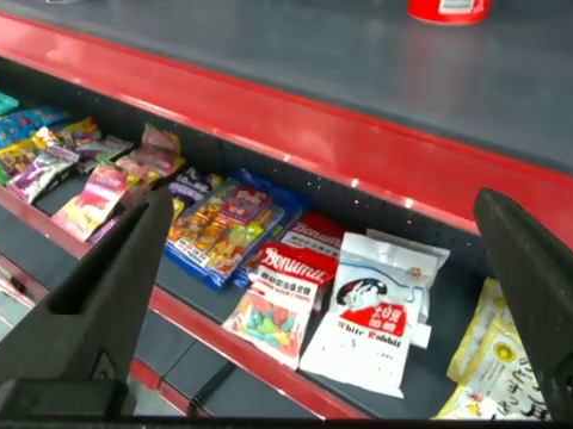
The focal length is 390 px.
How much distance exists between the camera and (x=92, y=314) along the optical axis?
7.9cm

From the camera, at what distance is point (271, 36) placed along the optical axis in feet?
1.051

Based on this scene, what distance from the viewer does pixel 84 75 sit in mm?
330

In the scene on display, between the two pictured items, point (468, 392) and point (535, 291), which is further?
point (468, 392)

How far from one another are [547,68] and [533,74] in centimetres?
1.6

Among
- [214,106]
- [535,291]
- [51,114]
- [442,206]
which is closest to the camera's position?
[535,291]

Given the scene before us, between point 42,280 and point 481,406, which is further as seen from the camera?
point 42,280

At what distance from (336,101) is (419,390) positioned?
0.437 metres

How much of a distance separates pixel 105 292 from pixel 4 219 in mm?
1475

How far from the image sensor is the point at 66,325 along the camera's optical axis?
0.076m

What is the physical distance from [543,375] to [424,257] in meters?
0.519

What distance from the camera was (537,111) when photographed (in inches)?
8.52

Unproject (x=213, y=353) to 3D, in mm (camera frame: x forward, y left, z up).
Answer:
(934, 172, -332)

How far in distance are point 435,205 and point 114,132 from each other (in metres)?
0.975

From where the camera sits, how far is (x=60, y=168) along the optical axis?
2.738 feet

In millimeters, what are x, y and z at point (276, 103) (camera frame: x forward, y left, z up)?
(242, 6, 69)

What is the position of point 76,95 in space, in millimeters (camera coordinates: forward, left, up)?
(998, 527, 300)

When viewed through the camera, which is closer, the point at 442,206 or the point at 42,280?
the point at 442,206

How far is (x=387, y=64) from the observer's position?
0.888ft

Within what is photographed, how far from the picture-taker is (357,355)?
52.7 cm

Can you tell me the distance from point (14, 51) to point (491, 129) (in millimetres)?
419

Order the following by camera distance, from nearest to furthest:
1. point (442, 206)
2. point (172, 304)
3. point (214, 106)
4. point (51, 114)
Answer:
1. point (442, 206)
2. point (214, 106)
3. point (172, 304)
4. point (51, 114)

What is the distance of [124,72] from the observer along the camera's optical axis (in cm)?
30.3
